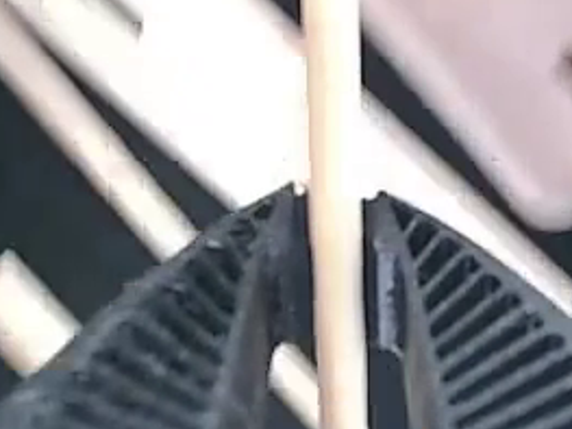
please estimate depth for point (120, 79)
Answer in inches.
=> 10.8 inches.
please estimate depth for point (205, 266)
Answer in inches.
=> 4.6 inches.
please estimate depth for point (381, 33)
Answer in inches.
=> 11.7 inches.
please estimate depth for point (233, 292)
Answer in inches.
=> 4.4 inches.
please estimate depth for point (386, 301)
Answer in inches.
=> 4.9 inches.
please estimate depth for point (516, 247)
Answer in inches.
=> 11.7 inches.
